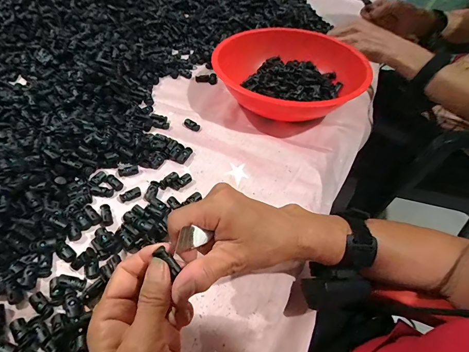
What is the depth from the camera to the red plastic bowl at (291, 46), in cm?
50.9
